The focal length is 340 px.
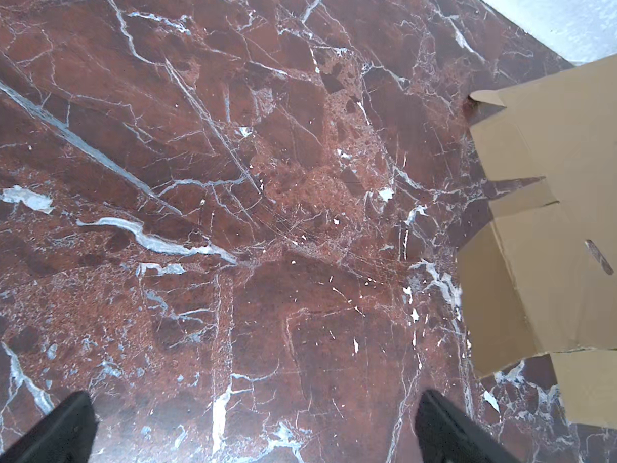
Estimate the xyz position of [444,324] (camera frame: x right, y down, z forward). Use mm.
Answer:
(143, 94, 406)

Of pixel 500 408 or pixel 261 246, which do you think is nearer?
pixel 261 246

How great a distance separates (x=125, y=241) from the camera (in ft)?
0.796

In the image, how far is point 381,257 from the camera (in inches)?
14.80

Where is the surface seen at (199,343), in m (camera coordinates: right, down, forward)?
(-0.086, 0.082, 0.261)

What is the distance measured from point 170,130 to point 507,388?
17.85 inches

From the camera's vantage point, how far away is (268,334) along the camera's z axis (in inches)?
11.53

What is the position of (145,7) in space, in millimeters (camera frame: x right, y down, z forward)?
(-147, -190, 281)

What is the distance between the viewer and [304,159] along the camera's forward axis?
1.133 feet

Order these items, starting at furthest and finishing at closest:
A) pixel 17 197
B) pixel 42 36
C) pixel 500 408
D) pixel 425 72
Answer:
pixel 425 72, pixel 500 408, pixel 42 36, pixel 17 197

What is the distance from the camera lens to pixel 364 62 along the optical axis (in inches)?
16.40

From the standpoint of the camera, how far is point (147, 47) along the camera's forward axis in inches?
10.87

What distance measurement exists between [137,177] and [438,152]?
361 mm

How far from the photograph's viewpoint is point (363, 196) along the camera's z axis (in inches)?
14.85

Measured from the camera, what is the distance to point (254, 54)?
335 millimetres

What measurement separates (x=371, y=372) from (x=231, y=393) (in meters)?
0.140

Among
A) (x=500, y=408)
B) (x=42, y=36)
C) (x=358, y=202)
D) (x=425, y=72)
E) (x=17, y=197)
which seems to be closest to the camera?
(x=17, y=197)

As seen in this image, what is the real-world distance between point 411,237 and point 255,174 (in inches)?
7.65

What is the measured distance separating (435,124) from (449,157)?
0.043 meters

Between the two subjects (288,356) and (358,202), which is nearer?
(288,356)

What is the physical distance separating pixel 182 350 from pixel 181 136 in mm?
165

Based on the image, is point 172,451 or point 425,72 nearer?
point 172,451

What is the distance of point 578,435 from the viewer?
19.42 inches
